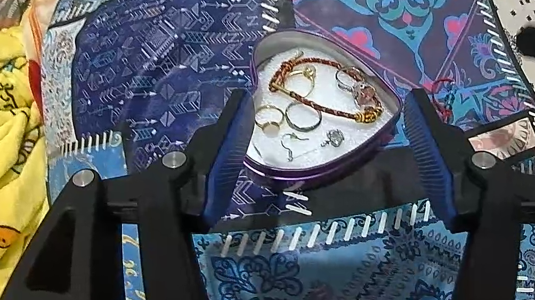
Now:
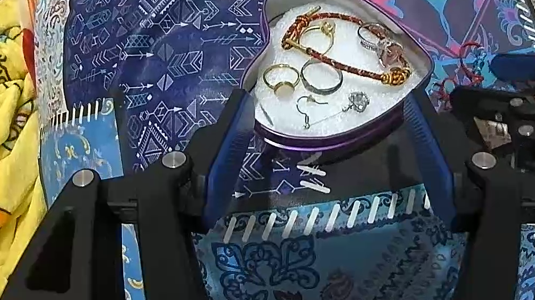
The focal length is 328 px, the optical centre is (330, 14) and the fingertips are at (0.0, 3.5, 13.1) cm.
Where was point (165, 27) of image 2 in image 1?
[166, 69]
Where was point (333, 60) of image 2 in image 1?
[312, 102]
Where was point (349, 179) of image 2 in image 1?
[327, 203]
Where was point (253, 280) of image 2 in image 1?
[247, 289]
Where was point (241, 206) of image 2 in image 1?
[236, 226]
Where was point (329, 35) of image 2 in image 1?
[310, 79]
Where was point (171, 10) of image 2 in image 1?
[171, 54]
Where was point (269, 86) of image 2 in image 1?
[258, 125]
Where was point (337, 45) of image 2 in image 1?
[317, 88]
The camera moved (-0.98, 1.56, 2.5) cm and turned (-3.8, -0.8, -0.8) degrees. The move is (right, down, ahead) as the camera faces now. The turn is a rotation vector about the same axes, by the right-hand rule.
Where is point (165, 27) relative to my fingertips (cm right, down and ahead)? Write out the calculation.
Match in image 1: (166, 69)
Lens distortion: too large to triangulate
Depth ≈ 19.6 cm
Right of the camera ≈ -10.8 cm
Down from the camera ≈ 0.9 cm
Offset = (right, down, depth) − fingertips = (-10.8, 0.9, 19.6) − (0.0, 3.5, 13.1) = (-10.8, -2.6, 6.5) cm
Between the fingers? no
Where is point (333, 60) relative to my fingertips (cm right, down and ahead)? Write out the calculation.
Match in image 1: (312, 102)
Lens distortion: too large to triangulate
Depth ≈ 16.9 cm
Right of the camera = (x − centre x) × depth / focal length = (333 − 330) × 16.9 / 328 = 0.2 cm
Down from the camera = (y − centre y) × depth / focal length = (60 − 14) × 16.9 / 328 = 2.4 cm
Offset = (right, down, depth) − fingertips = (0.2, 2.4, 16.9) − (0.0, 3.5, 13.1) = (0.2, -1.1, 3.8) cm
Between the fingers? no
